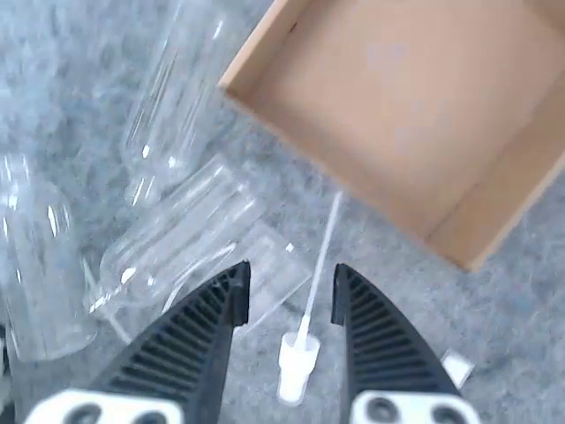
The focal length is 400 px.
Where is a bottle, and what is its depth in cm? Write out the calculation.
Location: (41, 273)
Edge pixels: (13, 155), (59, 357)
Apparent size = √((59 − 13)² + (357 − 155)²) = 207 px
Physical size ≈ 12.9 cm
Depth = focal length × physical size / apparent size = 400 × 12.9 / 207 = 24.9 cm
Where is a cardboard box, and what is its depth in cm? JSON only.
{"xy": [426, 102], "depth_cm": 24.4}
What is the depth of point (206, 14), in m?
0.235
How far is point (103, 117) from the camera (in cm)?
23.6
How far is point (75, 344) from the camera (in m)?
0.253
